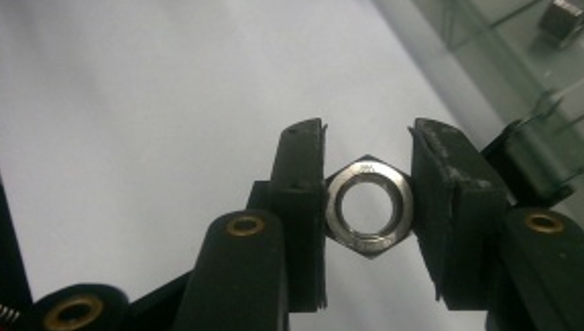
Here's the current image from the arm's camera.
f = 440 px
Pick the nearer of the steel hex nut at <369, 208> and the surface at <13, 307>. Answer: The steel hex nut at <369, 208>.
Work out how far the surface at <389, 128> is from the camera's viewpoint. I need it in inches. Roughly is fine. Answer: ~7 in.
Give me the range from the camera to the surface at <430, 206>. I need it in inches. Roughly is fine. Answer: ~3 in.
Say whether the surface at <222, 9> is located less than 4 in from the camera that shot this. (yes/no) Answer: No.
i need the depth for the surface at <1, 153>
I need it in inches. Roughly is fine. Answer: ~8 in.
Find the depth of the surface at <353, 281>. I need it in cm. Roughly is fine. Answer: ~15 cm.
